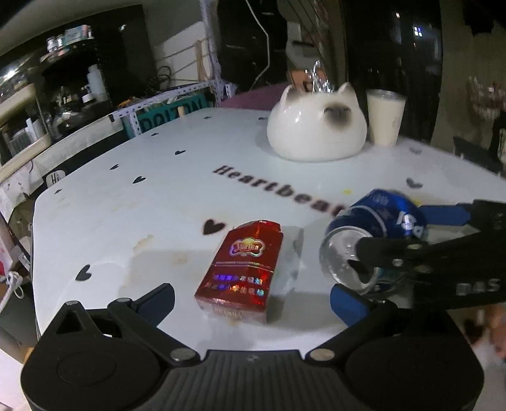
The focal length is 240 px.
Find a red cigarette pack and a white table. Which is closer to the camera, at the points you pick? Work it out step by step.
Red cigarette pack: pixel (240, 269), depth ~ 17.7 cm
White table: pixel (126, 221), depth ~ 29.5 cm
Depths: 17.7 < 29.5
Answer: red cigarette pack
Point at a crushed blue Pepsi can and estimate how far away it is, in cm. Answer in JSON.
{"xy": [388, 217], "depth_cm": 16.5}
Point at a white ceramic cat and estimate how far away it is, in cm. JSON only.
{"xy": [316, 126], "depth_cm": 31.2}
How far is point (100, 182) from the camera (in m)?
0.426
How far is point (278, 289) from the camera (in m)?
0.189
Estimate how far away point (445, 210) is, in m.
0.161
